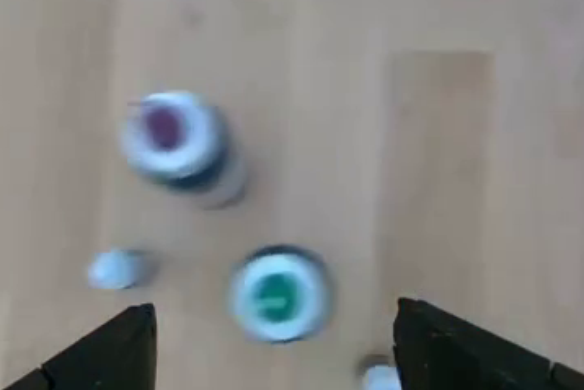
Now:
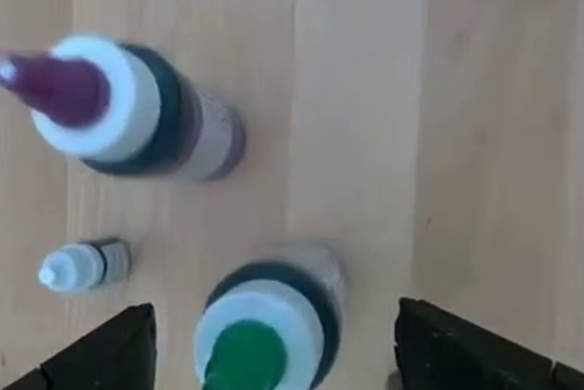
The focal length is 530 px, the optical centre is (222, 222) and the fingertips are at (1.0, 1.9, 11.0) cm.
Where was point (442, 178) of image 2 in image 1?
[394, 207]
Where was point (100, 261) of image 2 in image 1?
[137, 264]
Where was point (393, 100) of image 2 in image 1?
[359, 150]
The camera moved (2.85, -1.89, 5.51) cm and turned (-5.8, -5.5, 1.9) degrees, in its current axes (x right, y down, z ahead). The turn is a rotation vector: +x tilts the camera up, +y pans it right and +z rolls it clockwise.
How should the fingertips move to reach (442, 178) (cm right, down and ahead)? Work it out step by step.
Match in image 1: (394, 207)
Lens distortion: small
Corrected for the turn = (394, 207) rotated by (5.8, 5.5, -1.9) degrees = (453, 145)
Disparity in y = 145 - 178 = -33 px
Pixels from centre = 145 - 222 = -77 px
Depth = (focal length × move down - pixels from centre × move ahead) / disparity = (530 × (-1.89) - (-77) × 5.51) / (-33) = (-1001.7 - (-424.27)) / (-33) = -577.43 / (-33) = 17.5 cm
Right of the camera = (x - centre x) × depth / focal length = (442 - 222) × 17.5 / 530 = 7.3 cm
Down from the camera = (y - centre y) × depth / focal length = (178 - 222) × 17.5 / 530 = -1.5 cm
From the fingertips = (right, down, depth) - fingertips = (7.3, -1.5, 17.5) - (1.0, 1.9, 11.0) = (6.3, -3.4, 6.5) cm
Between the fingers? no
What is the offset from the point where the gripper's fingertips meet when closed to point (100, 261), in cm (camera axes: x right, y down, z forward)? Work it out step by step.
Match in image 1: (137, 264)
Lens distortion: small
Corrected for the turn = (137, 264) rotated by (5.8, 5.5, -1.9) degrees = (189, 212)
Disparity in x = 189 - 100 = 89 px
Pixels from centre = 189 - 222 = -33 px
Depth = (focal length × move right - pixels from centre × move ahead) / disparity = (530 × 2.85 - (-33) × 5.51) / 89 = (1510.5 - (-181.83)) / 89 = 1692.33 / 89 = 19.0 cm
Right of the camera = (x - centre x) × depth / focal length = (100 - 222) × 19.0 / 530 = -4.4 cm
Down from the camera = (y - centre y) × depth / focal length = (261 - 222) × 19.0 / 530 = 1.4 cm
From the fingertips = (right, down, depth) - fingertips = (-4.4, 1.4, 19.0) - (1.0, 1.9, 11.0) = (-5.4, -0.5, 8.0) cm
Between the fingers? no
